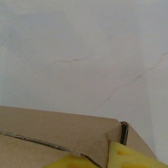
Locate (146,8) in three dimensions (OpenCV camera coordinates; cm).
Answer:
(12.8, -15.5, 35.6)

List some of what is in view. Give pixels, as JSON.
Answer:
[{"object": "paper box", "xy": [38, 132]}]

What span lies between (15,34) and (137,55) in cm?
35.7

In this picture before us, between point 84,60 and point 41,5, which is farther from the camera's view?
point 41,5

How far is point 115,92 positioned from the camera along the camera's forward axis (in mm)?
297

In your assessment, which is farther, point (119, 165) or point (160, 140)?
point (160, 140)

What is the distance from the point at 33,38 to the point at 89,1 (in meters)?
0.167

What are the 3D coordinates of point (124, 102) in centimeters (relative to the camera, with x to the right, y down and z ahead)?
(6.5, 3.0, 28.1)

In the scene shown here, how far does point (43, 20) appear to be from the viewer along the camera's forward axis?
49.3 centimetres

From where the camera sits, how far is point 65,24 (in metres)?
0.444

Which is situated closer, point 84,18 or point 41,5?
point 84,18

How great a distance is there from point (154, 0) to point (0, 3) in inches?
21.06

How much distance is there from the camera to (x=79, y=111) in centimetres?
31.1

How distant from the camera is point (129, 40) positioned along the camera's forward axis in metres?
0.336

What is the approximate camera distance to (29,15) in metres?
0.535

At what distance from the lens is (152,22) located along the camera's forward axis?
332 millimetres

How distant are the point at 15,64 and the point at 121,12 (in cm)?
27.5

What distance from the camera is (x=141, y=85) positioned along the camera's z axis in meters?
0.282
